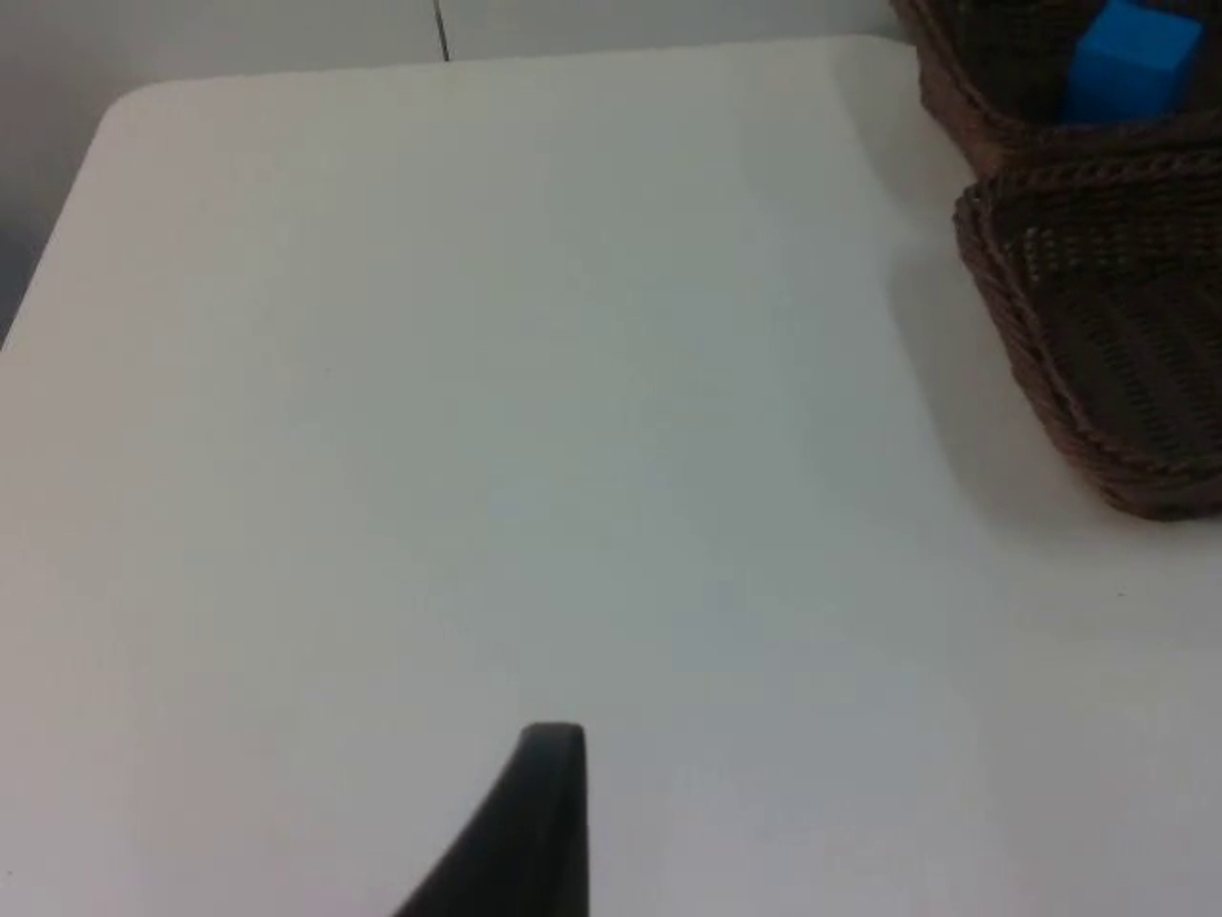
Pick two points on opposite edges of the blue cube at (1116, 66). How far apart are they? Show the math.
Physical size ~ 5.7 cm
Endpoints: (1075, 54), (1185, 88)
Size in pixels = sqrt((1185 - 1075)**2 + (88 - 54)**2) = 115 px
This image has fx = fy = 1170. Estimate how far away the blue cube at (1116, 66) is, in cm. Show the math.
Depth = focal length * physical size / size in pixels = 1170 * 5.7 / 115 = 58.0 cm
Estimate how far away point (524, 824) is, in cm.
9.2
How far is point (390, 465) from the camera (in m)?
0.533
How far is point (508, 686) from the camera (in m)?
0.455
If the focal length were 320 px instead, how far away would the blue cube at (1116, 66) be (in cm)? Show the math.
Depth = focal length * physical size / size in pixels = 320 * 5.7 / 115 = 15.9 cm
